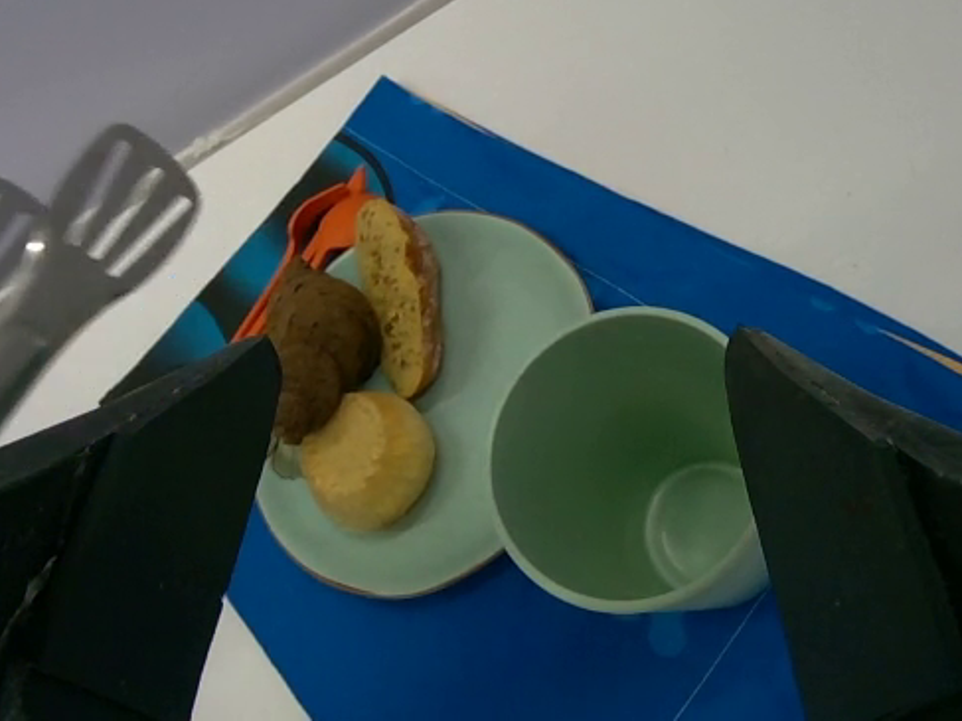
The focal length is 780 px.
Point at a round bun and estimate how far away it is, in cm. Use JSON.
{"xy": [368, 465], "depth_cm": 34.6}
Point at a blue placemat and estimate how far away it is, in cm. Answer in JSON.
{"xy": [494, 650], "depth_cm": 32.9}
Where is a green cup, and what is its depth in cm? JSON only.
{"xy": [623, 504], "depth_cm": 30.9}
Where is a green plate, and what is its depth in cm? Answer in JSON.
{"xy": [512, 291], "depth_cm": 40.3}
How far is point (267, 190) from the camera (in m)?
0.533
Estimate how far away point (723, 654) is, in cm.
29.6
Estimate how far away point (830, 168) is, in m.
0.376
